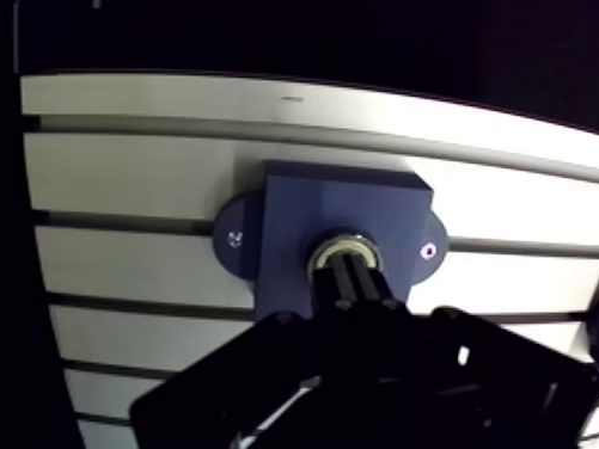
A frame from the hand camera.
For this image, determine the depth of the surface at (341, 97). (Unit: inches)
It's 7.9 inches away.
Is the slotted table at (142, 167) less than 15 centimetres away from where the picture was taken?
No.
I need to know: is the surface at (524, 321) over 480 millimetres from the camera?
No.
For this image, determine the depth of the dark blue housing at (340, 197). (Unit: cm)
19.6 centimetres from the camera.
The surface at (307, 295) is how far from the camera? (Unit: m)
I'd say 0.212 metres.
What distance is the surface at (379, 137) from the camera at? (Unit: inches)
Close to 8.5 inches.
